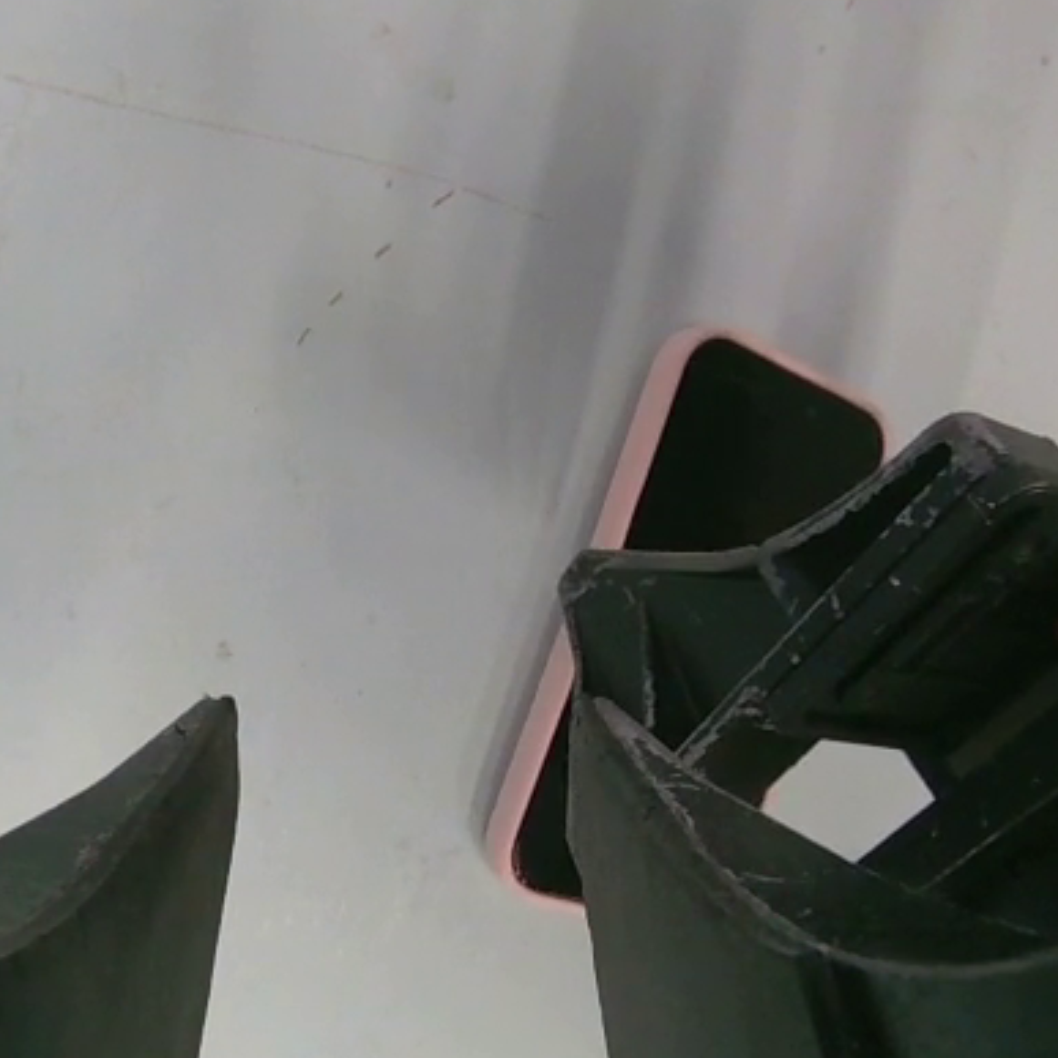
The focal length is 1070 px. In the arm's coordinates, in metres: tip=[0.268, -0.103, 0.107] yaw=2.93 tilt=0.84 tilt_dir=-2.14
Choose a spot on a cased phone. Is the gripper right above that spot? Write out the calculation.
Cased phone: at (736, 455)
Where the gripper would land: (246, 618)
Gap right in the image: about 0.128 m
Gap up in the image: about 0.037 m
Image right, in the arm's axes = (cos(yaw), sin(yaw)) = (cos(2.93), sin(2.93)) = (-0.978, 0.210)
Image up, in the arm's axes = (-sin(yaw), cos(yaw)) = (-0.210, -0.978)
Move = gap right * image right + gap up * image up = 0.128 * (-0.978, 0.210) + 0.037 * (-0.210, -0.978) = (-0.133, -0.009) m
Goal = tip + move = (0.268, -0.103) + (-0.133, -0.009) = (0.135, -0.112) m
Distance to move = sqrt((-0.133)^2 + (-0.009)^2) = 0.133 m
Lined up (within 0.02 m)? 0.133 >= 0.02, so no
